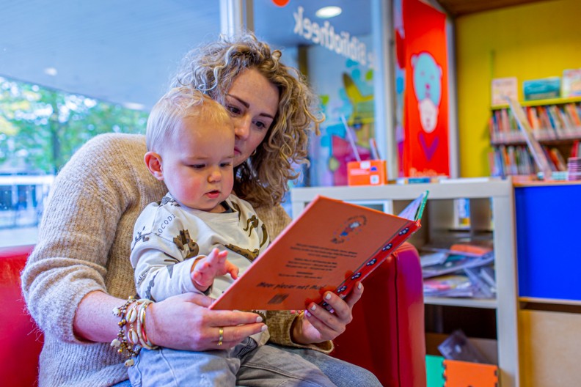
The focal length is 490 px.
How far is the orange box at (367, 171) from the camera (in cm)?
210.4
